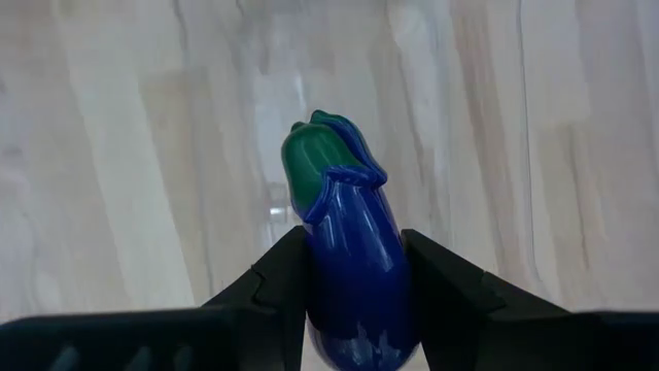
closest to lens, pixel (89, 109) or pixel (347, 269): pixel (347, 269)
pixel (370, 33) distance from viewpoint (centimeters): 24.7
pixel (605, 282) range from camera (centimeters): 26.4
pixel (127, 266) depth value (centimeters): 25.0
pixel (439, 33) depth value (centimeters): 24.9
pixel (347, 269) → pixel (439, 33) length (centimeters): 22.6
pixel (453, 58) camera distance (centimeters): 25.1
